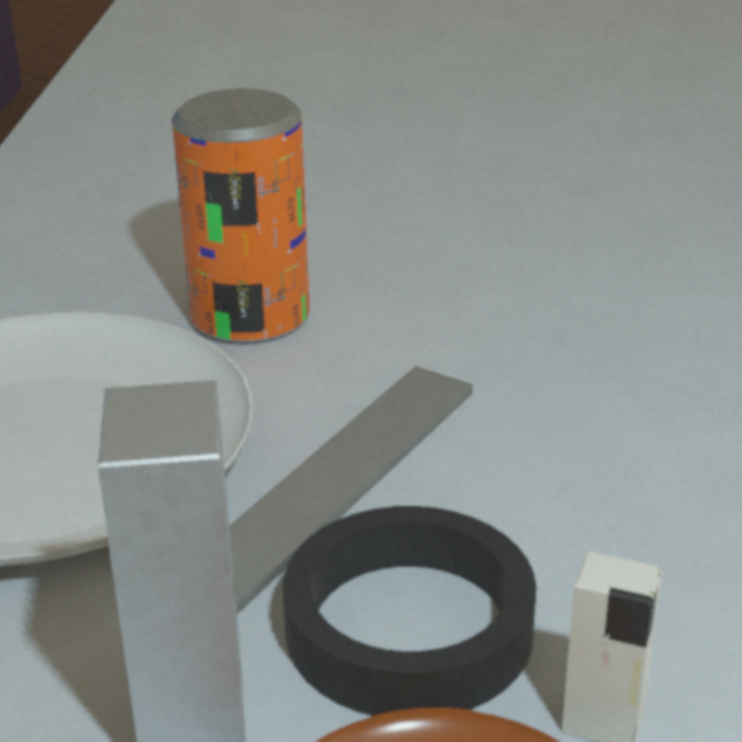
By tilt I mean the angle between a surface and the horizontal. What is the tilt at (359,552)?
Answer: 90 degrees
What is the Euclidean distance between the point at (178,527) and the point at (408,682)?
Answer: 12 centimeters
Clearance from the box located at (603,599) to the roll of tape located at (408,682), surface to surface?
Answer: 2 centimeters
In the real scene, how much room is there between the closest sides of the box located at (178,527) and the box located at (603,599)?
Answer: 11 centimeters
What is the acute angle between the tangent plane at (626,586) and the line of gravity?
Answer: 89 degrees
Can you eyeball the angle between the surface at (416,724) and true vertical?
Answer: 54 degrees
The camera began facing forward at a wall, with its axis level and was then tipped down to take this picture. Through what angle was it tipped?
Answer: 32 degrees
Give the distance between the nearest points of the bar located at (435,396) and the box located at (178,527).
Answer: 3 centimeters
